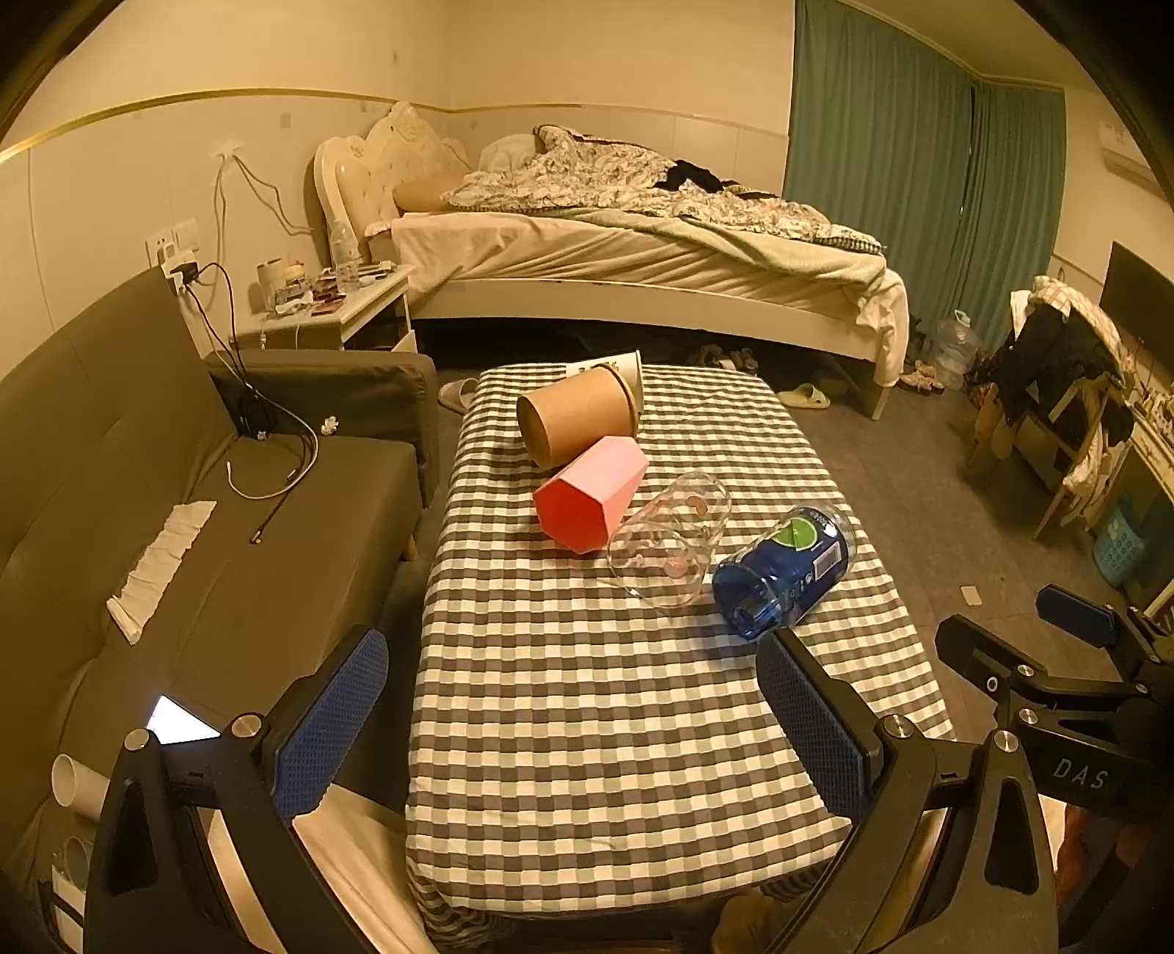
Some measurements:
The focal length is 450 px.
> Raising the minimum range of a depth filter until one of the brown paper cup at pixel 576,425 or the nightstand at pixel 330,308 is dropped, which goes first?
the brown paper cup
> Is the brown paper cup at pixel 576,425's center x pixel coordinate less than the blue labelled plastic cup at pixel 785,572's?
yes
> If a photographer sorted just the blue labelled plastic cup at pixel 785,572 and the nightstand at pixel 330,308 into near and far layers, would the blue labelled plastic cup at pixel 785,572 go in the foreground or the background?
the foreground
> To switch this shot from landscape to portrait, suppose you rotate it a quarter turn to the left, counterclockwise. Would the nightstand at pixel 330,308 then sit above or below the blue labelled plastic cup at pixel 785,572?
below
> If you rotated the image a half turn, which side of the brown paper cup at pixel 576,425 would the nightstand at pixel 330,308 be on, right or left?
right
